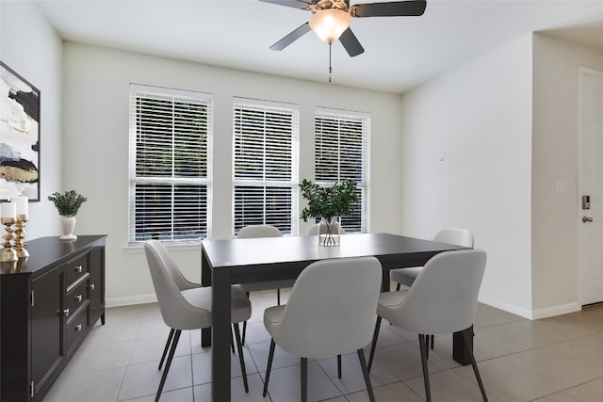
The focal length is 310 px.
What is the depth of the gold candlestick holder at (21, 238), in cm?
190.9
